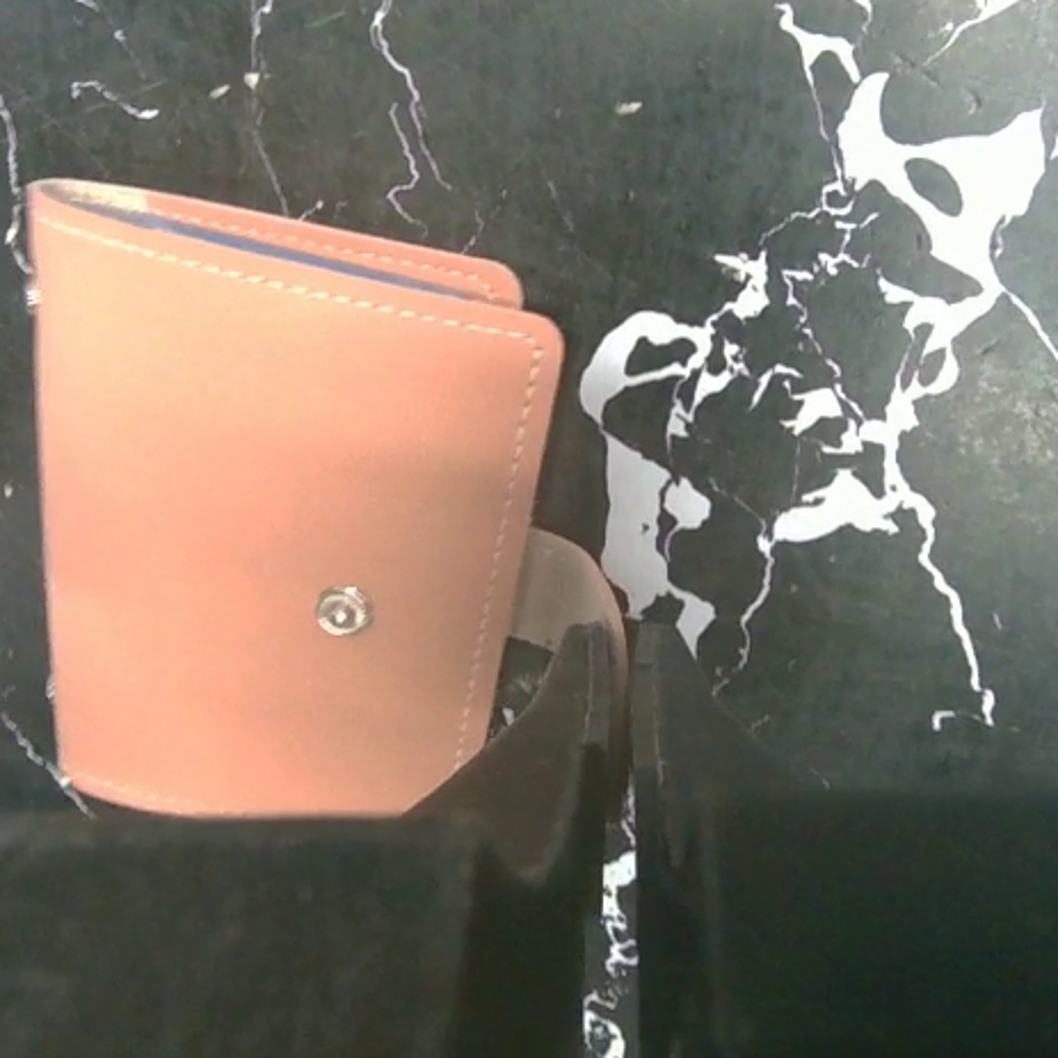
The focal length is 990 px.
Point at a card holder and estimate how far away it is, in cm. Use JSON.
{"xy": [300, 371], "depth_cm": 14.1}
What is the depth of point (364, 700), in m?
0.163
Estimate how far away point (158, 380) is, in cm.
14.2
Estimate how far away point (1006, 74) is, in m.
0.128
